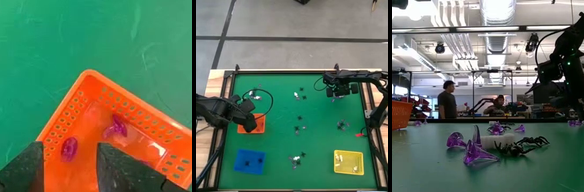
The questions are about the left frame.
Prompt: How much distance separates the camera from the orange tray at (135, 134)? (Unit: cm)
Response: 28 centimetres

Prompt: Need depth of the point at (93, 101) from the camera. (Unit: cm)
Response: 28 centimetres

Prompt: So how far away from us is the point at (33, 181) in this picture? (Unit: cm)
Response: 7 centimetres

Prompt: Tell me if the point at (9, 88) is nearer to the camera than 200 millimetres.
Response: no

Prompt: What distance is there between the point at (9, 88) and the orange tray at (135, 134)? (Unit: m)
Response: 0.13 metres

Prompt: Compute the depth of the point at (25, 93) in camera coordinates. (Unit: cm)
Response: 29 centimetres

